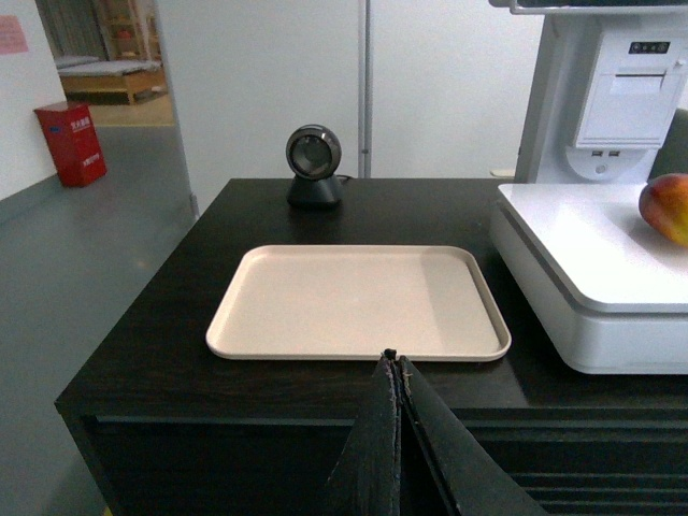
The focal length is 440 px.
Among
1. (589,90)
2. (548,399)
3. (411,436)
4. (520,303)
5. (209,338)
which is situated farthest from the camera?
(589,90)

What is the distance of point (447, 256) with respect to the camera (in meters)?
0.583

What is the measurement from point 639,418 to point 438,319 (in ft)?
0.644

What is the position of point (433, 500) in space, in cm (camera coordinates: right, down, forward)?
(1.3, 3.8, 7.0)

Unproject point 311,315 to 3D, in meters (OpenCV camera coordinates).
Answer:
(-0.049, 0.054, 0.481)

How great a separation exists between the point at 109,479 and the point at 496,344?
0.402 metres

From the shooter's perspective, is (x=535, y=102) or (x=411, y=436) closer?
(x=411, y=436)

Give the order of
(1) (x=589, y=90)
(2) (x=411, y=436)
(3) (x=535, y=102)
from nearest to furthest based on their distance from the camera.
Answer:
(2) (x=411, y=436), (1) (x=589, y=90), (3) (x=535, y=102)

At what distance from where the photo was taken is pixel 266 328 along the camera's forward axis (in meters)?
0.461

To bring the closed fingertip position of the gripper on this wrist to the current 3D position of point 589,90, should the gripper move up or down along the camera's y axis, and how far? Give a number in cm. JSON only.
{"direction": "up", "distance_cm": 25.2}

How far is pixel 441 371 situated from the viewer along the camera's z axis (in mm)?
403

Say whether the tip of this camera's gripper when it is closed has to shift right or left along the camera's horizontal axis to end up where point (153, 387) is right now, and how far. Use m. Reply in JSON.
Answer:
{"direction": "left", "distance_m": 0.193}

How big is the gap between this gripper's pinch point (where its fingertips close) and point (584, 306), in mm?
322

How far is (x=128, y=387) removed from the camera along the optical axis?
39.2 cm

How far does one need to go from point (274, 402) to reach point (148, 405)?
111 millimetres

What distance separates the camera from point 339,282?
53.8 centimetres

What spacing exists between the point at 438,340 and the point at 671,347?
0.645ft

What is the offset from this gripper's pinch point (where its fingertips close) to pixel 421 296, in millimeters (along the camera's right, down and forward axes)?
(70, 12, 406)

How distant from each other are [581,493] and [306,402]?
0.278 meters

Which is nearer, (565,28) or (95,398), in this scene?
(95,398)

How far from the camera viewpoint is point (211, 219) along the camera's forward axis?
0.706m

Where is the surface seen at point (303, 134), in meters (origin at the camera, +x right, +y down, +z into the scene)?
(-0.083, -0.214, 0.699)

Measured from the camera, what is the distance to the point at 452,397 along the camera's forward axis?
1.236 ft

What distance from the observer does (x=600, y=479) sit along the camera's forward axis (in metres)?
0.400

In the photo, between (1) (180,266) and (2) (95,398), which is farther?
(1) (180,266)

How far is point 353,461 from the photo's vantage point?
6.8cm

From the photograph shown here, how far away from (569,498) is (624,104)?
488mm
